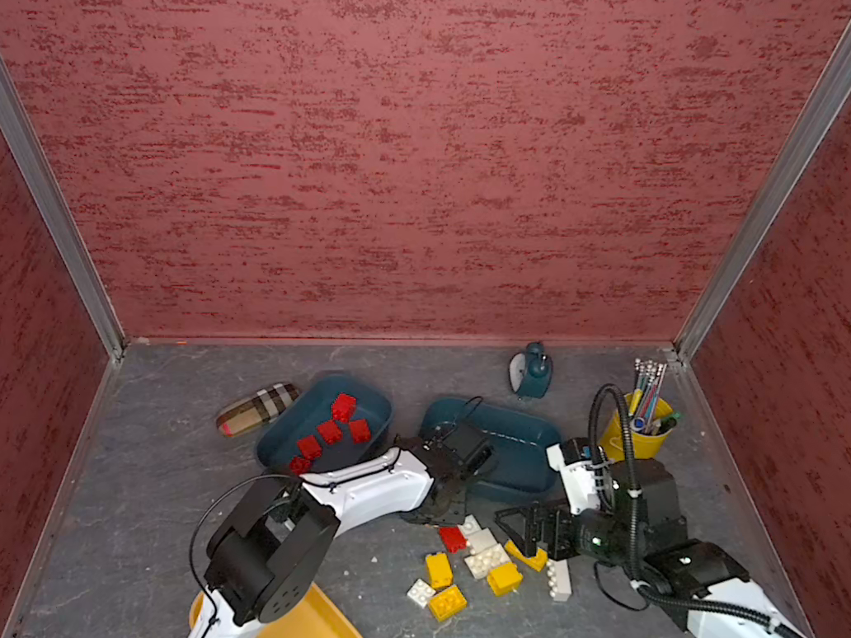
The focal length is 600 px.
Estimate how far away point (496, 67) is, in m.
0.855
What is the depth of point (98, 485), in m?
1.032
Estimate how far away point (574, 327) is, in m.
1.265
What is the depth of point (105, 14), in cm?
81.1
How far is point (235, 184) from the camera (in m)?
0.998
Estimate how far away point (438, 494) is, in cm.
73.1
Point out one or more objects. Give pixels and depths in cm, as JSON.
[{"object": "red lego", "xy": [344, 406], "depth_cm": 109.8}, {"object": "white lego small", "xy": [420, 592], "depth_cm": 89.5}, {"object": "yellow lego centre upright", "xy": [439, 569], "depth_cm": 90.0}, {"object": "teal white small bottle", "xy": [530, 371], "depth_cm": 110.3}, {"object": "yellow lego", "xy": [446, 604], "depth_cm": 88.8}, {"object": "plaid fabric pouch", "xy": [256, 409], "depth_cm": 109.6}]
